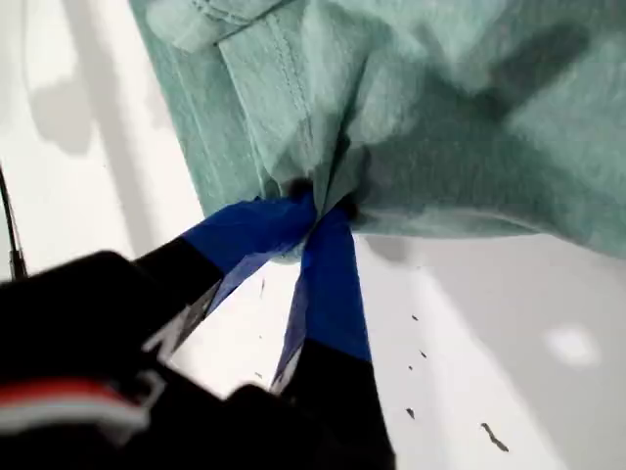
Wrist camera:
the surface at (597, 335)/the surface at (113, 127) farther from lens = surface at (113, 127)
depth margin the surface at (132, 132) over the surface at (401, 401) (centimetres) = 7.6
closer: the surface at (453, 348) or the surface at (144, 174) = surface at (453, 348)
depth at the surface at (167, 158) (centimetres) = 25.8
